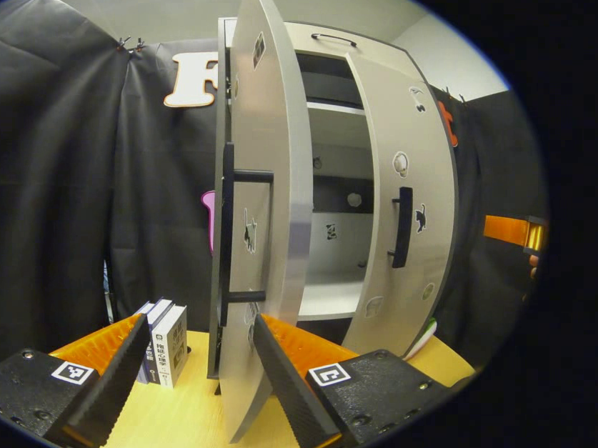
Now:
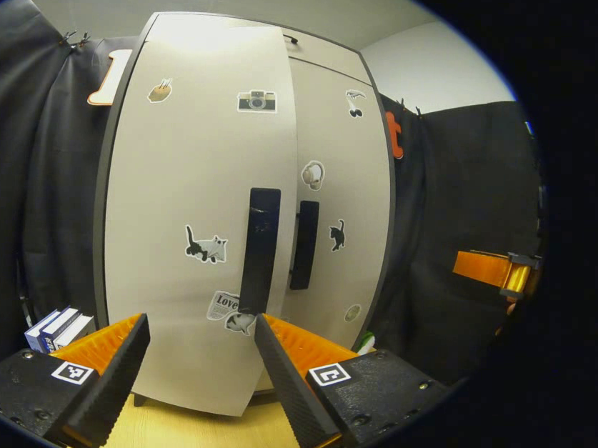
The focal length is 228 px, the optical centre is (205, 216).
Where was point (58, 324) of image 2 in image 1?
[155, 314]
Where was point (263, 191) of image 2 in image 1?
moved
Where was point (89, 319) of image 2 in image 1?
[182, 309]
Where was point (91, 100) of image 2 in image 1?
[167, 102]
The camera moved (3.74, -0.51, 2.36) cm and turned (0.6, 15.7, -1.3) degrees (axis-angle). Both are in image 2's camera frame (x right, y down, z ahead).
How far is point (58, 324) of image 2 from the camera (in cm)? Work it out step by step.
In image 1: (155, 314)
Lens distortion: too large to triangulate
Depth by eye ≈ 16.3 cm
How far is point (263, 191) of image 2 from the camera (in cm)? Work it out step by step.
In image 1: it moved, so can't triangulate
Depth by eye ≈ 13.3 cm
